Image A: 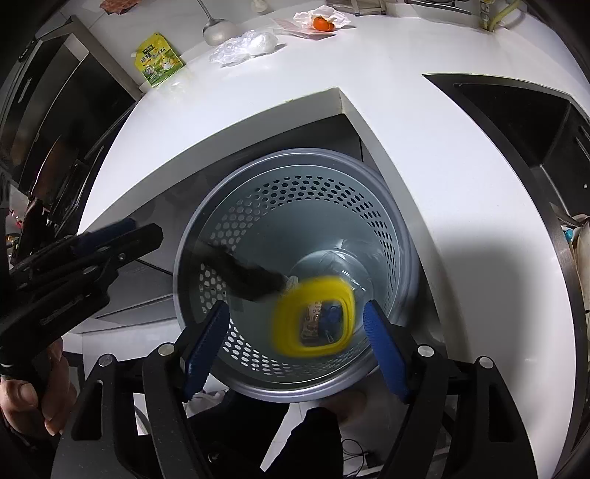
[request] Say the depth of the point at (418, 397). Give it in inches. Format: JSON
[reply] {"estimate_in": 2.0}
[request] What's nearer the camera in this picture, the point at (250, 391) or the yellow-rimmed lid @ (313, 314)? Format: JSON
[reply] {"estimate": "point at (250, 391)"}
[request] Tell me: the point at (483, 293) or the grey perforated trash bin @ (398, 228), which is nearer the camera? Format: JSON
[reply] {"estimate": "point at (483, 293)"}
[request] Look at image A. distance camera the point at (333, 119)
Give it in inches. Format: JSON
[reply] {"estimate_in": 8.5}
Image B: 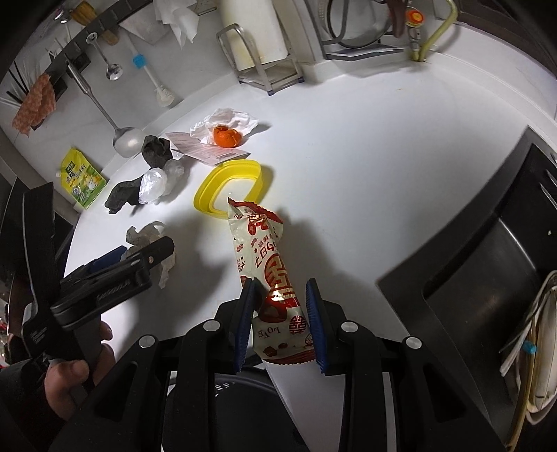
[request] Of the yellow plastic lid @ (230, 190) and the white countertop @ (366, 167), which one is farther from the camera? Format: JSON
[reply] {"estimate": "yellow plastic lid"}
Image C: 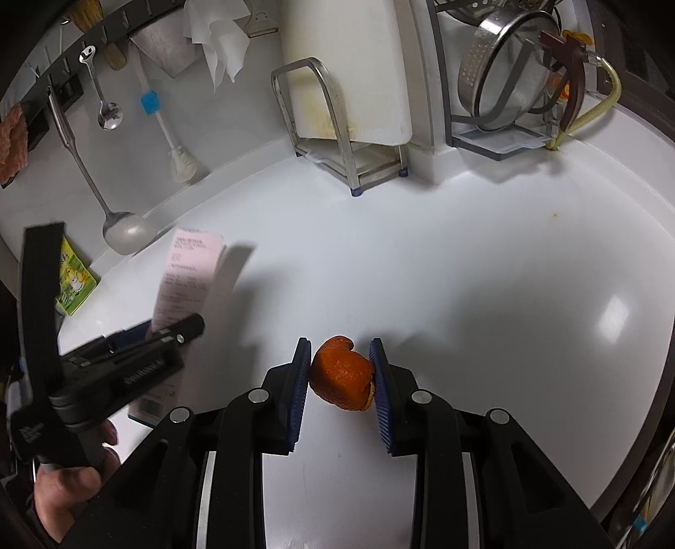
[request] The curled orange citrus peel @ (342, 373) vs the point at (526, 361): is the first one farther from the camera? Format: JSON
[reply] {"estimate": false}
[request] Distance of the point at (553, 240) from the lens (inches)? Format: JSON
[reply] {"estimate_in": 7.2}
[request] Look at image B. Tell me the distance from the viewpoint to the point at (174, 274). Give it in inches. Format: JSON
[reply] {"estimate_in": 7.7}
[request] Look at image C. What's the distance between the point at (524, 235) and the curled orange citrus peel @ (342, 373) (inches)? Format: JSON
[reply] {"estimate_in": 8.3}
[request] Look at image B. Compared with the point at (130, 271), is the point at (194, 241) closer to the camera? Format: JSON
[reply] {"estimate": false}
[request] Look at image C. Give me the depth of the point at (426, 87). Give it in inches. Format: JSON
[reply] {"estimate_in": 7.7}
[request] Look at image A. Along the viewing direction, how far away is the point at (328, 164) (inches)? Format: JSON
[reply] {"estimate_in": 9.2}
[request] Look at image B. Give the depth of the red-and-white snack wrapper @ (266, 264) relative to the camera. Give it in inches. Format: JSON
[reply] {"estimate_in": 4.4}
